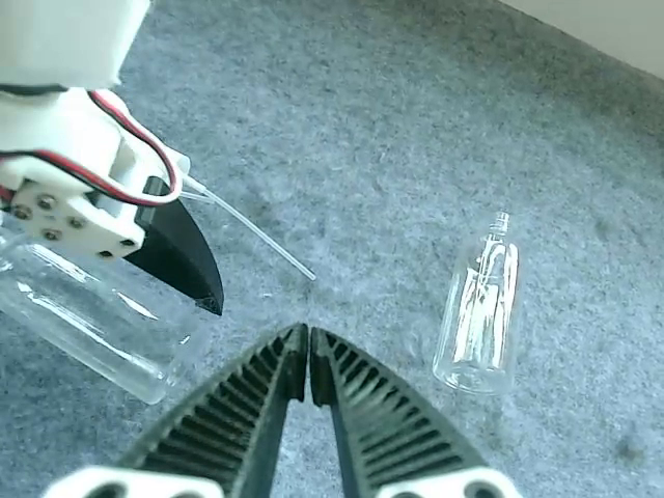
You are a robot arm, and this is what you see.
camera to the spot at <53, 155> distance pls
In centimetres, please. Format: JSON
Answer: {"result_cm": 12.3}
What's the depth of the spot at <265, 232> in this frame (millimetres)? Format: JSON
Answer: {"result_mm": 275}
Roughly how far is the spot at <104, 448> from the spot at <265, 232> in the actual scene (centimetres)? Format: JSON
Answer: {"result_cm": 13.3}
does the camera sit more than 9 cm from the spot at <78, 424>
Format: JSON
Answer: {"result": true}
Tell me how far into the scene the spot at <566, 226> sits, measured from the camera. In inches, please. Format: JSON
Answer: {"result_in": 13.4}
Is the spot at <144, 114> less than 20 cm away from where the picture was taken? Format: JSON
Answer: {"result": false}
